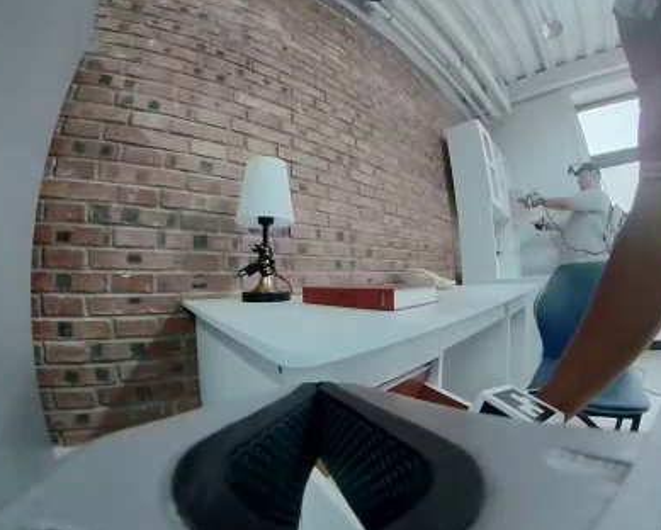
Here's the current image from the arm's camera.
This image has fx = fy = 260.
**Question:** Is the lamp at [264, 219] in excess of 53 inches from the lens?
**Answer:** No.

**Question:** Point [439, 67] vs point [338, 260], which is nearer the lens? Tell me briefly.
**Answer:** Going with point [338, 260].

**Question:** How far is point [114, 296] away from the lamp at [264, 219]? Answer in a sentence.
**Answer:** That's roughly 17.3 inches.

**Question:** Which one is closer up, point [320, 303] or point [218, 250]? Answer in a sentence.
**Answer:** Point [320, 303] is closer to the camera.

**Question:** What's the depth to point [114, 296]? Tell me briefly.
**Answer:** Approximately 20.6 inches.

